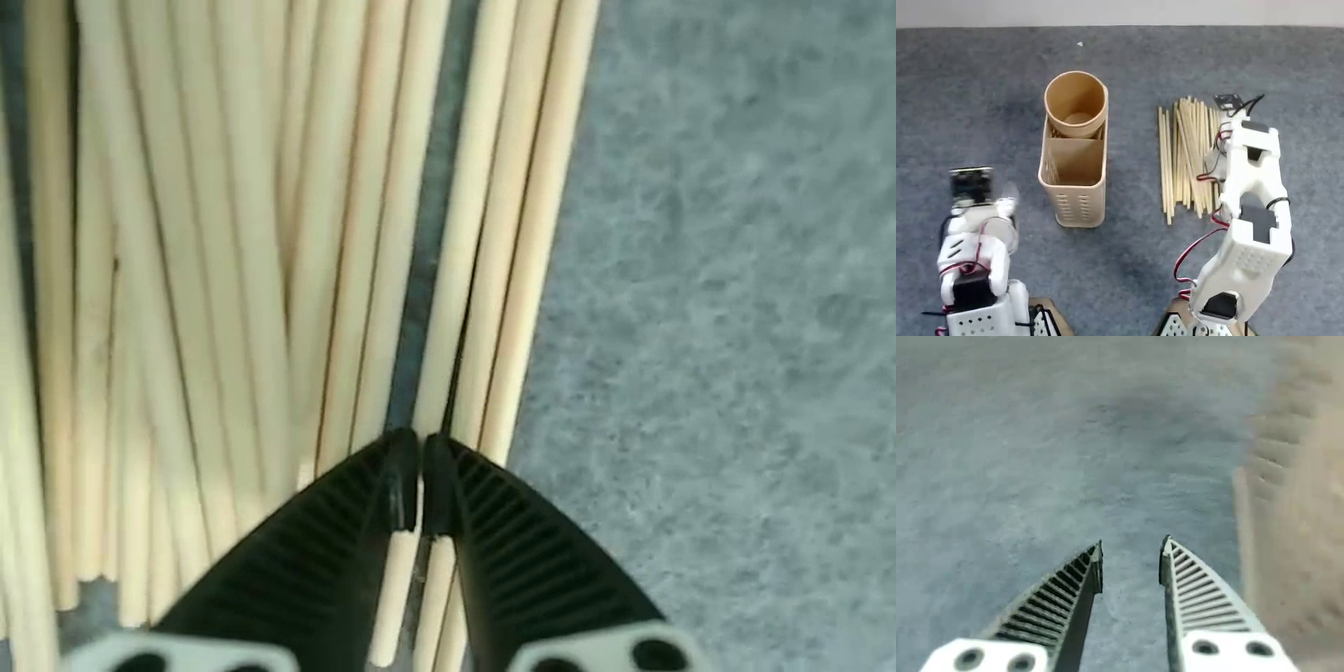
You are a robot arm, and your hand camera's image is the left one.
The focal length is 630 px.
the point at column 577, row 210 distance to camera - 0.096 m.
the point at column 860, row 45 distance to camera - 0.089 m.
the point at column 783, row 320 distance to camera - 0.106 m.
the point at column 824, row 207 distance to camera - 0.099 m.
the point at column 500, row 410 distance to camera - 0.110 m.
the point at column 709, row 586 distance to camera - 0.131 m.
